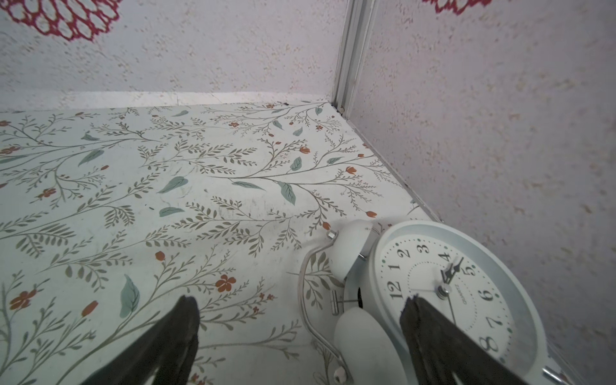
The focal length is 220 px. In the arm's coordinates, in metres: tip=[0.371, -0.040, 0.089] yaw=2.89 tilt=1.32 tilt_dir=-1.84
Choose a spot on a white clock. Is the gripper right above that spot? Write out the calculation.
White clock: at (422, 258)
Where the gripper would land: (295, 359)
Gap right in the picture ≈ 0.090 m
Gap up in the picture ≈ 0.048 m
Picture right, in the arm's axes = (cos(yaw), sin(yaw)) = (cos(2.89), sin(2.89)) = (-0.969, 0.249)
Picture up, in the arm's axes = (-sin(yaw), cos(yaw)) = (-0.249, -0.969)
Move = gap right × picture right + gap up × picture up = 0.090 × (-0.969, 0.249) + 0.048 × (-0.249, -0.969) = (-0.099, -0.024) m
Goal = tip + move = (0.371, -0.040) + (-0.099, -0.024) = (0.272, -0.064) m
Length of the move = √((-0.099)² + (-0.024)²) = 0.102 m
Lined up (within 0.02 m)? 0.102 ≥ 0.02, so no
